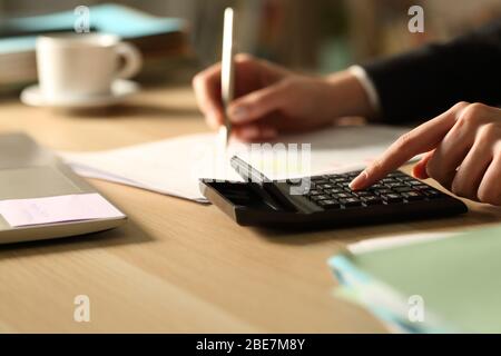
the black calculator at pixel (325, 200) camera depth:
98.7 centimeters
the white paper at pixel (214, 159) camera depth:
115.3 centimeters
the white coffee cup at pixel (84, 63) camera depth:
139.2 centimeters
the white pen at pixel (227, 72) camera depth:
126.9 centimeters
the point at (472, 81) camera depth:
136.5 centimeters
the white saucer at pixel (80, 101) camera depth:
136.2 centimeters
